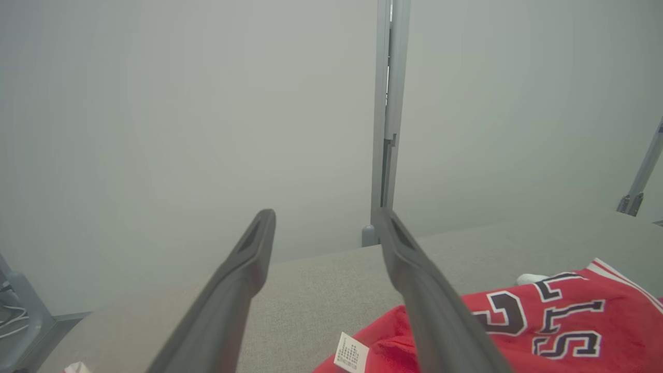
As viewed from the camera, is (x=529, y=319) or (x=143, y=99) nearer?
(x=529, y=319)

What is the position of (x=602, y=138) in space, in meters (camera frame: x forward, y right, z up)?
(0.770, 0.866, 0.134)

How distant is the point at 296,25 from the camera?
517 mm

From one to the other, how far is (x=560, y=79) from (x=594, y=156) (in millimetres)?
324

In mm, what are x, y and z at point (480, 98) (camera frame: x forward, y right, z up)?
(660, 393, 214)

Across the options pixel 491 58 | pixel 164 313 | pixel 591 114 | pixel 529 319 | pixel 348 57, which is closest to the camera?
pixel 529 319

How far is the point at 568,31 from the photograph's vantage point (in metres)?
0.63

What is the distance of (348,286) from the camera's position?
34.6 centimetres

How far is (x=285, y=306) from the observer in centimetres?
32.0

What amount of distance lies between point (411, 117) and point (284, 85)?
1.063 ft

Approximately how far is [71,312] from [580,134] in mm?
1547

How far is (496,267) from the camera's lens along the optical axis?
1.179 ft

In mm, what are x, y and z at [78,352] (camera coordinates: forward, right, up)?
(277, -291, -199)

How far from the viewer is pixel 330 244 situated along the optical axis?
0.73m

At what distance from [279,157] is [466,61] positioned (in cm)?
51.6

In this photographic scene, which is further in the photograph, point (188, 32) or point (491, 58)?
point (491, 58)

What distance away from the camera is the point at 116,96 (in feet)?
1.62

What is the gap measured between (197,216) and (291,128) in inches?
12.41

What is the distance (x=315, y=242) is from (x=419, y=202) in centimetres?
32.4

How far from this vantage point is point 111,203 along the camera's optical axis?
22.37 inches

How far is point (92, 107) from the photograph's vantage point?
491 millimetres

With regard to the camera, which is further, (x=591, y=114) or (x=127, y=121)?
(x=591, y=114)

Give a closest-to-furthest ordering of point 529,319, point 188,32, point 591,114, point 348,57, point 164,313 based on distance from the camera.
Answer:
point 529,319 < point 164,313 < point 188,32 < point 348,57 < point 591,114
